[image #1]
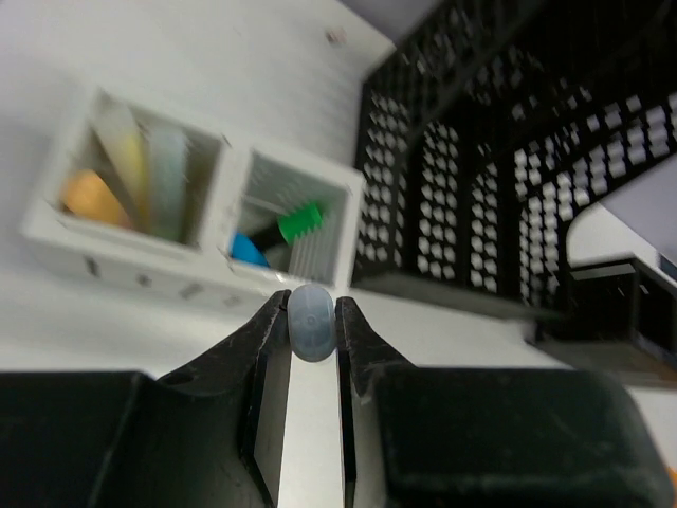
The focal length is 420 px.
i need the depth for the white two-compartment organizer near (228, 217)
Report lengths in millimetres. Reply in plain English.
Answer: Looks like 256 millimetres.
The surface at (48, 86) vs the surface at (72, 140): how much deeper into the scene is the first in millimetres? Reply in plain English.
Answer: It's 119 millimetres farther away.
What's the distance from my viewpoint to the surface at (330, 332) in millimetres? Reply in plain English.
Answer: 125 millimetres, roughly.
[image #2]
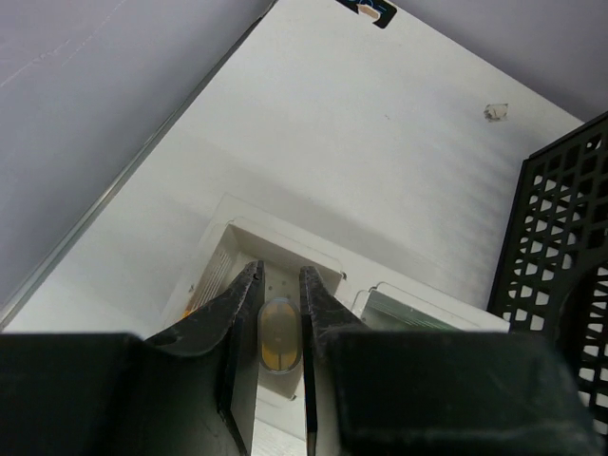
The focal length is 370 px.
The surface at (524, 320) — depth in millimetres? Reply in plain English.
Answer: About 306 millimetres.
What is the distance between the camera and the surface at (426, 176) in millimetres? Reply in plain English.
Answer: Close to 380 millimetres.
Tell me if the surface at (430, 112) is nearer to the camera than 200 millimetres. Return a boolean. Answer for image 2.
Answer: False
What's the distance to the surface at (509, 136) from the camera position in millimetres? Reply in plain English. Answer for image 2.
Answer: 399 millimetres, roughly.
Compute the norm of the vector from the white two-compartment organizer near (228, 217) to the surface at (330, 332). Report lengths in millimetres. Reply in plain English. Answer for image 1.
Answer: Roughly 153 millimetres.
